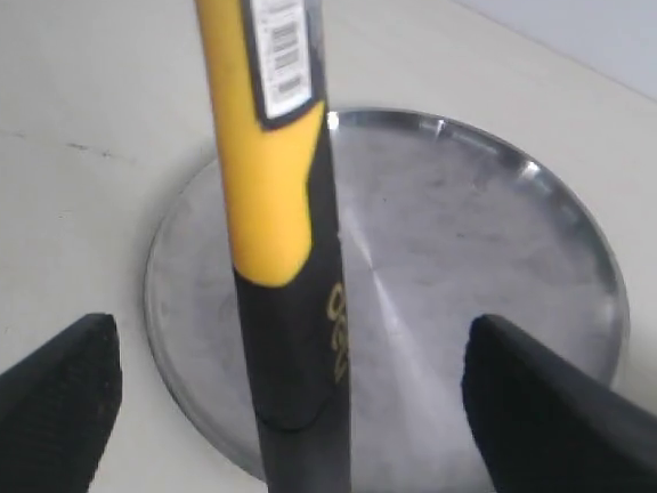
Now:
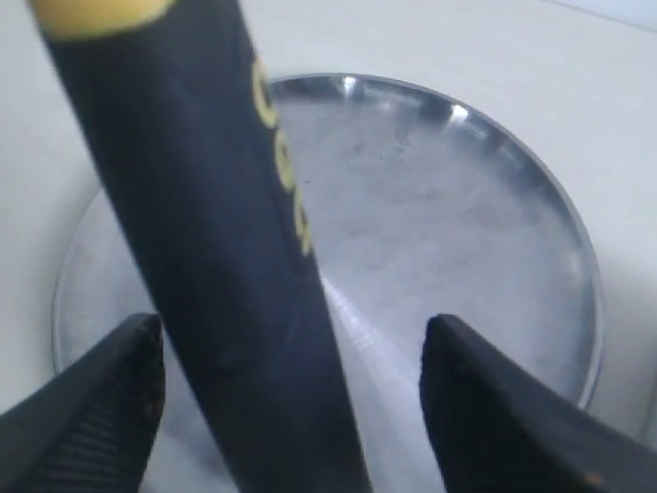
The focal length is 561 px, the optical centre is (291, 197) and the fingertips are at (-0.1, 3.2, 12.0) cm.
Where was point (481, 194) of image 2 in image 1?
[540, 248]
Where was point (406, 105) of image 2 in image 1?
[487, 154]
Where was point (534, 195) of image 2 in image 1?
[587, 260]
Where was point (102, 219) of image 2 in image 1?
[207, 187]
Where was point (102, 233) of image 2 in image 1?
[205, 197]
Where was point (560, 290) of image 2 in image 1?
[588, 346]
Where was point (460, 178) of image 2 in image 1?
[523, 230]
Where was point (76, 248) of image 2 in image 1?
[183, 200]
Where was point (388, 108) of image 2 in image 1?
[471, 154]
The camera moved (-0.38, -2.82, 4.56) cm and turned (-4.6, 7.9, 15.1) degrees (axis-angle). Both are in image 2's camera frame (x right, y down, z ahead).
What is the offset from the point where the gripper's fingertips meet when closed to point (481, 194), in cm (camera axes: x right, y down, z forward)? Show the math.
In image 1: (540, 248)
Lens distortion: small
With the camera's turn undone = (540, 248) rotated by (4.6, -7.9, -15.1) degrees = (452, 148)
Shift in y = 148 - 194 = -46 px
Pixels from centre = 148 - 197 = -49 px
Depth = (focal length · move down - pixels from centre · move ahead) / shift = (561 · (-2.82) - (-49) · 4.56) / (-46) = (-1582.02 - (-223.44)) / (-46) = -1358.58 / (-46) = 29.5 cm
Right of the camera = (x - centre x) · depth / focal length = (481 - 291) · 29.5 / 561 = 10.0 cm
Down from the camera = (y - centre y) · depth / focal length = (194 - 197) · 29.5 / 561 = -0.2 cm
From the fingertips = (right, down, depth) - fingertips = (10.0, -0.2, 29.5) - (-0.1, 3.2, 12.0) = (10.1, -3.4, 17.5) cm
Between the fingers? no
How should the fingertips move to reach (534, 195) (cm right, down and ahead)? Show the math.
In image 1: (587, 260)
Lens distortion: small
With the camera's turn undone = (587, 260) rotated by (4.6, -7.9, -15.1) degrees = (495, 148)
Shift in y = 148 - 195 = -47 px
Pixels from centre = 148 - 197 = -49 px
Depth = (focal length · move down - pixels from centre · move ahead) / shift = (561 · (-2.82) - (-49) · 4.56) / (-47) = (-1582.02 - (-223.44)) / (-47) = -1358.58 / (-47) = 28.9 cm
Right of the camera = (x - centre x) · depth / focal length = (534 - 291) · 28.9 / 561 = 12.5 cm
Down from the camera = (y - centre y) · depth / focal length = (195 - 197) · 28.9 / 561 = -0.1 cm
From the fingertips = (right, down, depth) - fingertips = (12.5, -0.1, 28.9) - (-0.1, 3.2, 12.0) = (12.6, -3.3, 16.9) cm
Between the fingers? no
